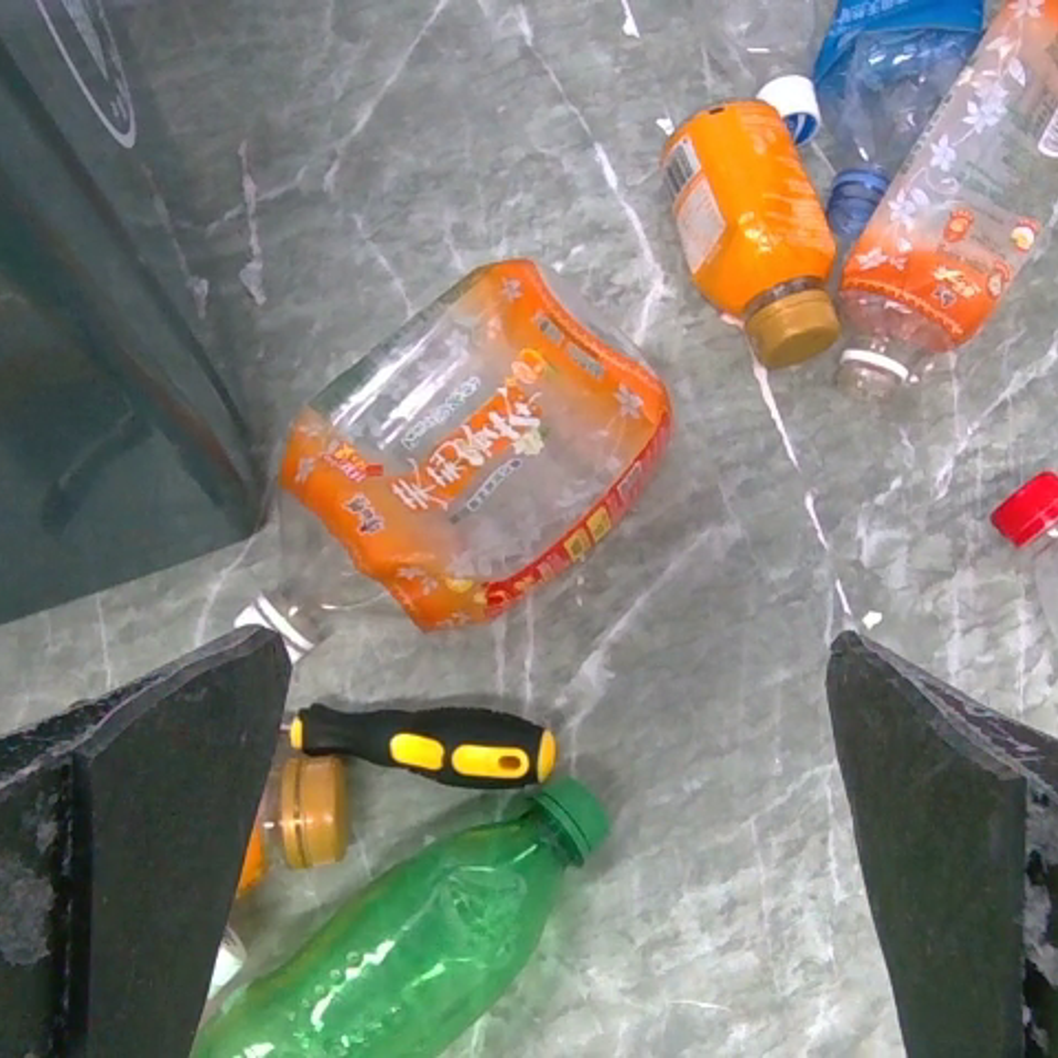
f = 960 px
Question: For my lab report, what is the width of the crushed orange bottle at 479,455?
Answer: Around 13.1 centimetres across.

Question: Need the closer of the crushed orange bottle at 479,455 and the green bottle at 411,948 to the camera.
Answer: Pretty sure it's the green bottle.

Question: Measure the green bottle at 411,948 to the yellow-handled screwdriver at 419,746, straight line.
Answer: It's about 7.4 centimetres.

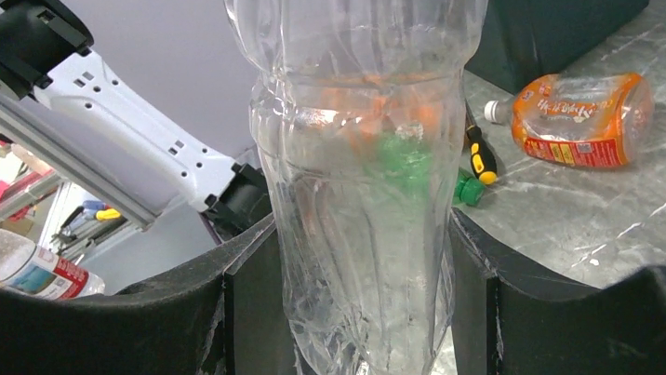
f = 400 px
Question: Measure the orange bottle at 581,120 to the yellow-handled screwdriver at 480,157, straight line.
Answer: It's about 12.3 centimetres.

